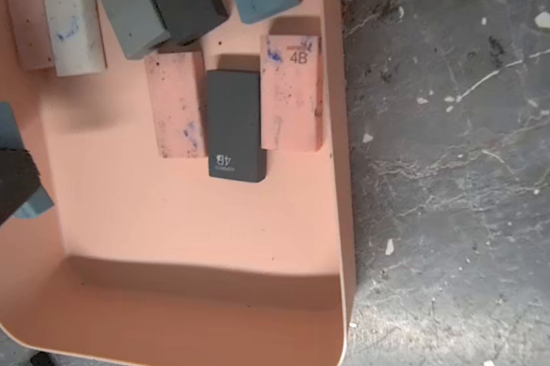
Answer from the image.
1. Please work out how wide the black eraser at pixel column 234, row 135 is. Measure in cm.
2.5 centimeters.
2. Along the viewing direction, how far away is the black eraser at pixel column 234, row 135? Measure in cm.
19.6 centimeters.
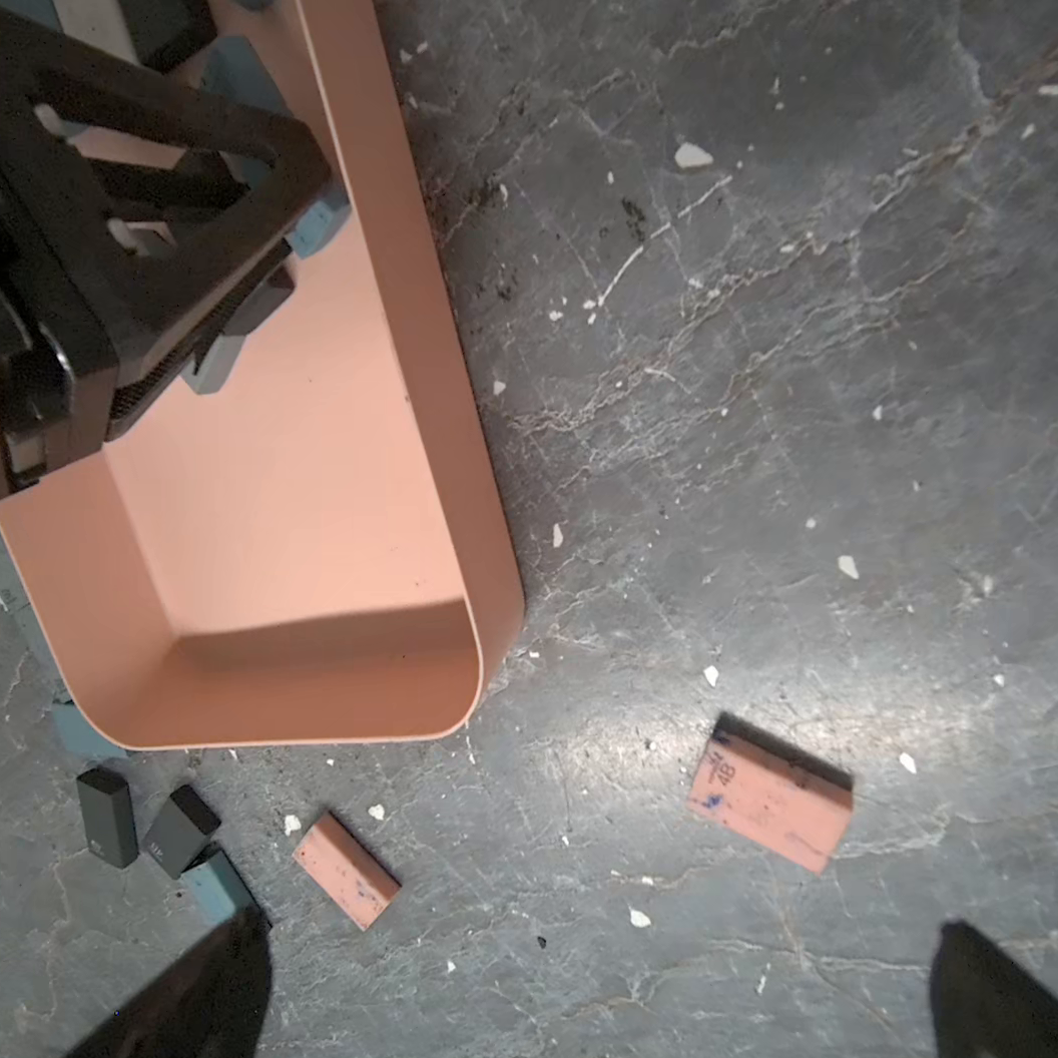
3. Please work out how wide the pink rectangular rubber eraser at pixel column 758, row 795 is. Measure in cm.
2.6 centimeters.
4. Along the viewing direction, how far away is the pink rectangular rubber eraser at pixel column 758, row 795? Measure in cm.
20.6 centimeters.
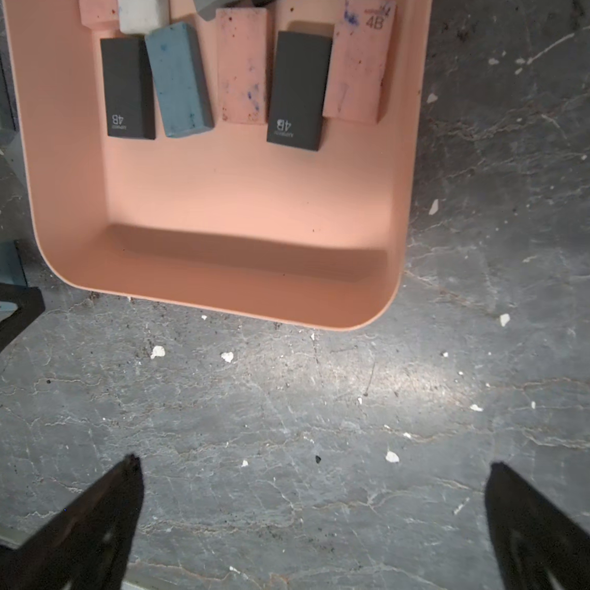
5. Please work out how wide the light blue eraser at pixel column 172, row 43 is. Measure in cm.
2.7 centimeters.
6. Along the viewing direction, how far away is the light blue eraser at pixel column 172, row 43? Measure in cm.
17.2 centimeters.
